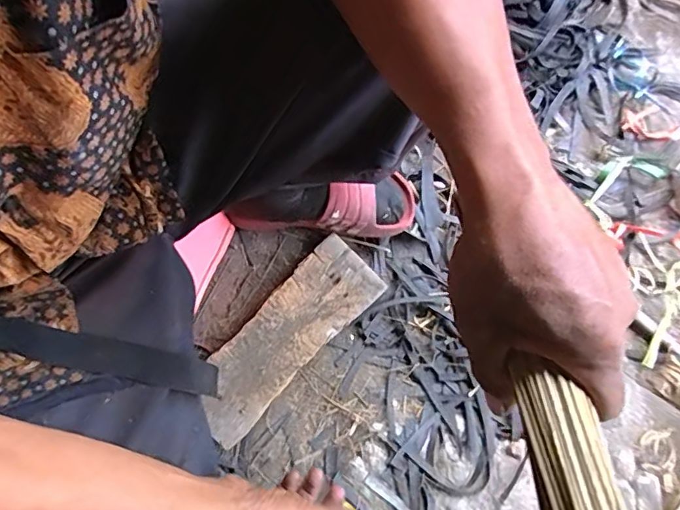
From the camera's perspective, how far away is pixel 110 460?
392 mm

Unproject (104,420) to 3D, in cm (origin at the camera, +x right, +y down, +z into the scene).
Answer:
(-21.3, 14.9, 46.8)

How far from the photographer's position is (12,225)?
342 millimetres

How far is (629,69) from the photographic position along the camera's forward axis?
0.870 m

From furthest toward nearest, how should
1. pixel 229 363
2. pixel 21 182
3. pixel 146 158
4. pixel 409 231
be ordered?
pixel 409 231 > pixel 229 363 > pixel 146 158 > pixel 21 182

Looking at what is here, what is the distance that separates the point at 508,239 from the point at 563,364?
67 mm

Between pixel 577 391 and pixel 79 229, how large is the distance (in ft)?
1.093

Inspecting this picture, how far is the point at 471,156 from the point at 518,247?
0.049 meters

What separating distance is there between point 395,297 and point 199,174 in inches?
14.81

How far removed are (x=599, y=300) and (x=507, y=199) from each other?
64mm

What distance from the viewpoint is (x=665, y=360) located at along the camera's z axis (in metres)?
0.773

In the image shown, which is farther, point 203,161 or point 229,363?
point 229,363

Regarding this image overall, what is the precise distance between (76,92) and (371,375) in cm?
56.6

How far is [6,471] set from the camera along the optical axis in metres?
0.345

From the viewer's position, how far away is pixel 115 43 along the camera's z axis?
280 millimetres

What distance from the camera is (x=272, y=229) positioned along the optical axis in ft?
2.455

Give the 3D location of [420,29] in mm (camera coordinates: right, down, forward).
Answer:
(40, -113, 259)

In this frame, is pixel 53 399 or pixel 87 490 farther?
pixel 53 399

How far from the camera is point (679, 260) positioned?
32.31 inches

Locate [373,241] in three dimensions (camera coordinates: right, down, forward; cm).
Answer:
(4.9, -1.9, 75.1)

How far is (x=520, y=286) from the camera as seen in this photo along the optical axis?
0.245 meters

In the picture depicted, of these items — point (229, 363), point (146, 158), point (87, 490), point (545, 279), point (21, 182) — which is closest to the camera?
point (545, 279)

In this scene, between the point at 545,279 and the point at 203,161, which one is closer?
the point at 545,279
